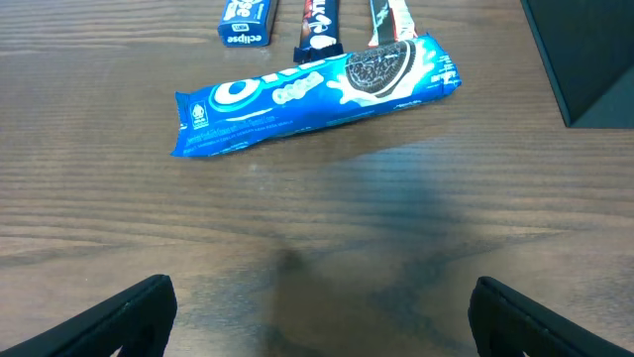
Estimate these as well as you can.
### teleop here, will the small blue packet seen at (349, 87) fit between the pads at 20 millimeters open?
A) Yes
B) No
B) No

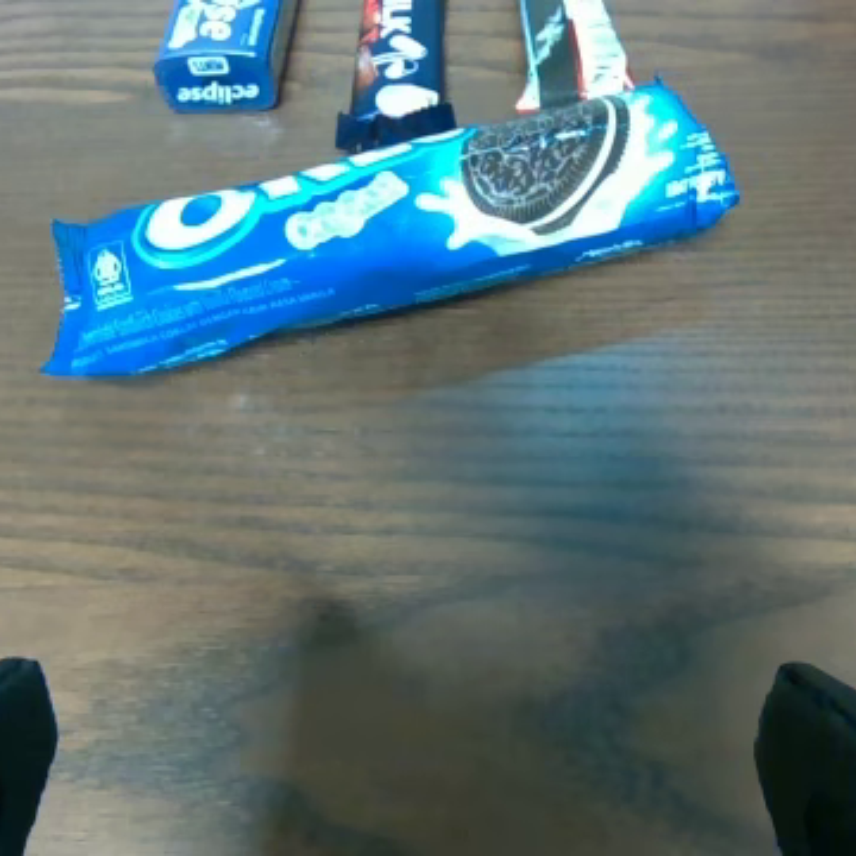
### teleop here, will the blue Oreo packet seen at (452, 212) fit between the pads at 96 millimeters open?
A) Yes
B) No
A) Yes

